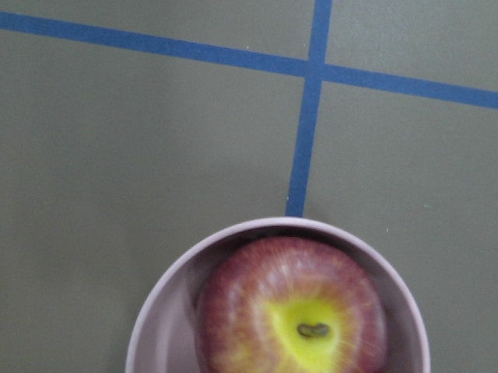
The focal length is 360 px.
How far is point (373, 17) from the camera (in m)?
0.206
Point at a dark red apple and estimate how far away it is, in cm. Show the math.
Pixel: (289, 306)
Edges: (198, 304), (381, 304)
Span in the image = 381 - 198 = 183 px
Real span: about 8.4 cm
Distance from the camera = focal length * real span / span in the image = 360 * 8.4 / 183 = 16.5 cm
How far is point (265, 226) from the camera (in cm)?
16.8
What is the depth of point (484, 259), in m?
0.203
